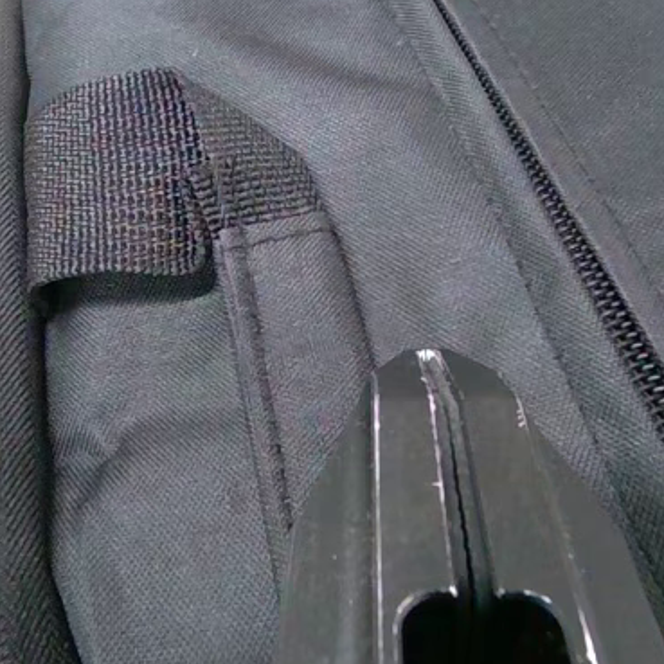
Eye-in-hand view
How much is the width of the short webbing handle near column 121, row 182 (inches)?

About 1.9 in

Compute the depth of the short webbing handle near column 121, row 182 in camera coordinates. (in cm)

About 11.7 cm

